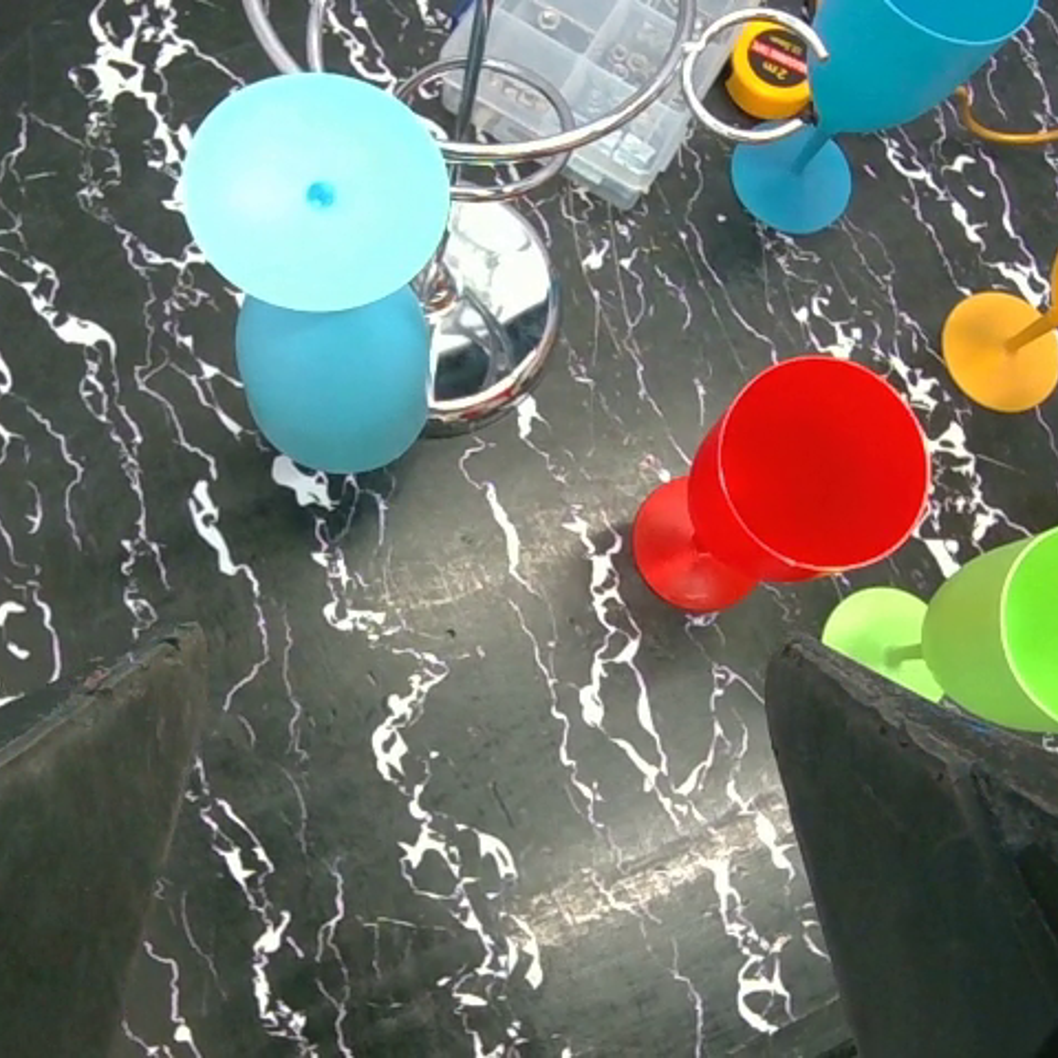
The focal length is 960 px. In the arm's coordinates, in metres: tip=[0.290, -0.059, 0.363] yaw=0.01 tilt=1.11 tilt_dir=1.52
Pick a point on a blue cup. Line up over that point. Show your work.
Blue cup: at (336, 364)
Where the gripper would land: (407, 726)
Gap right in the image ≈ -0.034 m
Gap up in the image ≈ 0.121 m
Image right, in the arm's axes = (cos(yaw), sin(yaw)) = (cos(0.01), sin(0.01)) = (1.000, 0.010)
Image up, in the arm's axes = (-sin(yaw), cos(yaw)) = (-0.010, 1.000)
Move = gap right × image right + gap up × image up = -0.034 × (1.000, 0.010) + 0.121 × (-0.010, 1.000) = (-0.035, 0.121) m
New position = tip + move = (0.290, -0.059) + (-0.035, 0.121) = (0.255, 0.062) m
Distance to move = √((-0.035)² + 0.121²) = 0.126 m
Lined up before moving (within 0.02 m)? 0.126 ≥ 0.02, so no
